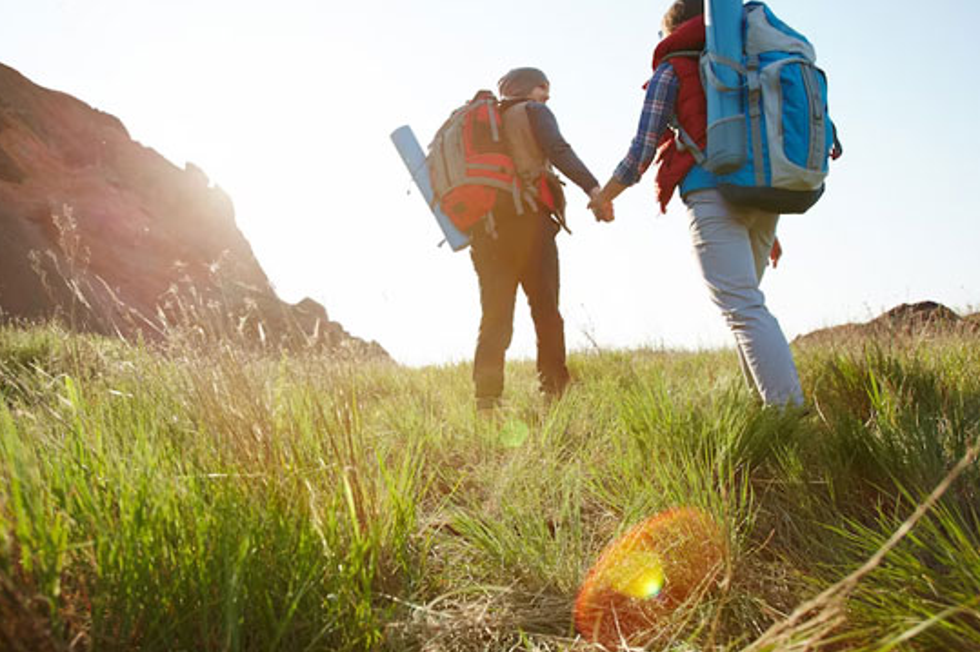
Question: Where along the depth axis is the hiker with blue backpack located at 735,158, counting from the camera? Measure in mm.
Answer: 2309 millimeters or so.

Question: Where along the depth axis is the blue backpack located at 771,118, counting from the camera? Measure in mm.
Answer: 2288 millimeters or so.

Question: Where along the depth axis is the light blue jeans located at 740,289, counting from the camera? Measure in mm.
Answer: 2428 millimeters or so.

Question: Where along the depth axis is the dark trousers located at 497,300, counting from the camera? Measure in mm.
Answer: 3531 millimeters or so.

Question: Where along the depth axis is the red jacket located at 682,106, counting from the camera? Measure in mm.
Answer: 2556 millimeters or so.

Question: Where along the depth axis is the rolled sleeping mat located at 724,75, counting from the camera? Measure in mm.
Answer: 2372 millimeters or so.

